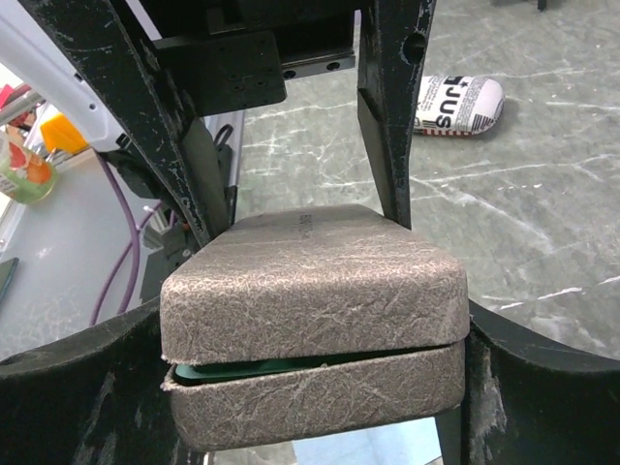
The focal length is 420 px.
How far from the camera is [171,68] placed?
6.17 inches

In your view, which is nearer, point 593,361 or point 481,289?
point 593,361

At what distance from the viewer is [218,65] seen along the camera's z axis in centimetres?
16.0

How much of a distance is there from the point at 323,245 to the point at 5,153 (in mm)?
862

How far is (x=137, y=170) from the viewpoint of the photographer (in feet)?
1.46

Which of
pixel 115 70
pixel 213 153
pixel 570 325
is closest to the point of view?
pixel 115 70

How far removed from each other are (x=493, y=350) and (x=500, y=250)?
0.29 meters

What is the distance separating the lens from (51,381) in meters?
0.06

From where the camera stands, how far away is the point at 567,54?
418 millimetres

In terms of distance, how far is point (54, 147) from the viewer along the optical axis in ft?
2.90

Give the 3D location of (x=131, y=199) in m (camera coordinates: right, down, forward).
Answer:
(-0.271, -0.051, 0.653)

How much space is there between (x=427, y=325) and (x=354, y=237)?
42 millimetres

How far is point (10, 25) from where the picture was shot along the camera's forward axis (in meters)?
0.35

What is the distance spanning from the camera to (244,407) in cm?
8.4

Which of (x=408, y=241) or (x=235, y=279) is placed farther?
(x=408, y=241)

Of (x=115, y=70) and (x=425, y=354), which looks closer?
(x=425, y=354)

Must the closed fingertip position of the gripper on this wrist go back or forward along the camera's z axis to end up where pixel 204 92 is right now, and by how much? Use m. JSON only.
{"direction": "forward", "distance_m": 0.025}

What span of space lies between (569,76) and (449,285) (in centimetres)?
43.1

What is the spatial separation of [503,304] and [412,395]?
0.27 metres

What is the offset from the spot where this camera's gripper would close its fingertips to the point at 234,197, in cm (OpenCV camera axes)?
(-9.8, -6.3, 39.7)

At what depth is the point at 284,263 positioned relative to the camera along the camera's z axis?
9.1 cm

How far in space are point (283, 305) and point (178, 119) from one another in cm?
8.7

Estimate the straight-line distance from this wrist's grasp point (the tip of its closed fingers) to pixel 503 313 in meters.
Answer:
0.22

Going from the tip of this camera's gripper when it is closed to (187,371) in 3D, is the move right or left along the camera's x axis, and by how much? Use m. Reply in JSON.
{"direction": "left", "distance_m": 0.027}

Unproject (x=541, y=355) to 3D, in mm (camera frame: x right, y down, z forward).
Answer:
(40, 21, 71)

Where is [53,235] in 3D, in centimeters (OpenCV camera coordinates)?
(-42.8, 0.6, 72.2)

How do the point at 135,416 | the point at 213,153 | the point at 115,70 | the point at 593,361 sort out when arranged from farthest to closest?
1. the point at 213,153
2. the point at 115,70
3. the point at 135,416
4. the point at 593,361
